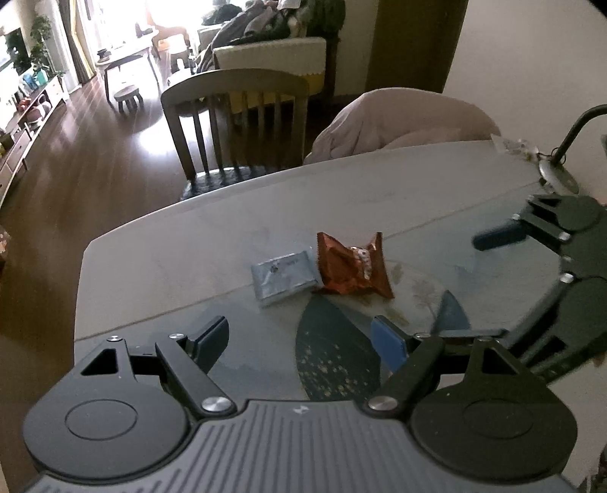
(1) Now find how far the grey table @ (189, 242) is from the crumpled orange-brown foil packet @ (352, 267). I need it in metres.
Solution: ~0.236 metres
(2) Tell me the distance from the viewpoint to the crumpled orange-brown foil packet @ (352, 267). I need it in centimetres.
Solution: ~33.9 centimetres
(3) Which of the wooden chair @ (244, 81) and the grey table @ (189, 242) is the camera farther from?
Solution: the wooden chair
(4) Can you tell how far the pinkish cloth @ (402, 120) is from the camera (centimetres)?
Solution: ~66.5 centimetres
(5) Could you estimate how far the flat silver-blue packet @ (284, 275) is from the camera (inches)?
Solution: ~14.0 inches
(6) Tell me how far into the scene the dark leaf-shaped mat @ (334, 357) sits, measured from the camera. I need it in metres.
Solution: ~0.319 metres
